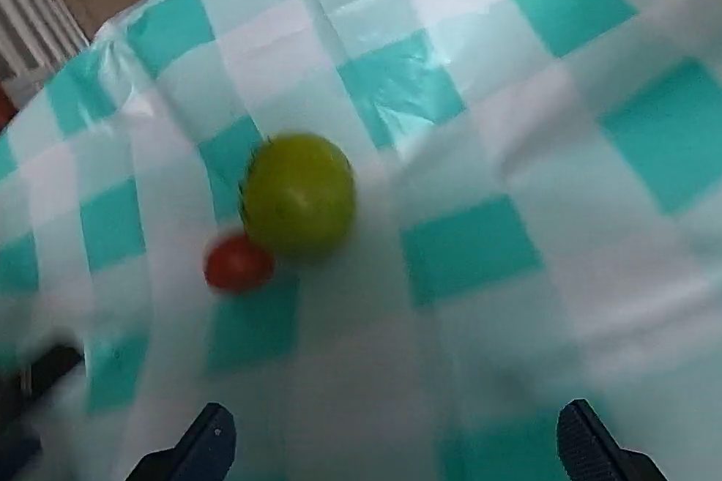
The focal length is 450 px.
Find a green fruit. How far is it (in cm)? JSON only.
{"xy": [299, 181], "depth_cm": 19.9}
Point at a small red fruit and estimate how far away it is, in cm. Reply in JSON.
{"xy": [239, 263], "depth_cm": 22.3}
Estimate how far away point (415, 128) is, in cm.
24.3
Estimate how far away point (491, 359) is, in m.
0.156
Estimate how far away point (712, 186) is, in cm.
14.6
